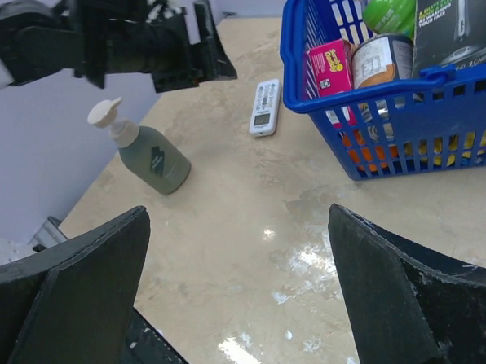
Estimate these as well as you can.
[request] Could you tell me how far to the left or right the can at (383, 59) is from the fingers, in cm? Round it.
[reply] Right: 16 centimeters.
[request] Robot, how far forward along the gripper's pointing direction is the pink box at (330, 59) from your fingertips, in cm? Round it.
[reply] About 26 centimeters.
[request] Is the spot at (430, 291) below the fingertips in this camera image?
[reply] Yes.
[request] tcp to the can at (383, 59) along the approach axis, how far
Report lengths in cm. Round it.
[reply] About 24 centimeters.
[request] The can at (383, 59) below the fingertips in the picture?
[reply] No.
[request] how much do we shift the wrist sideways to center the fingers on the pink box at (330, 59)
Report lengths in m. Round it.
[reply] Right: 0.11 meters.
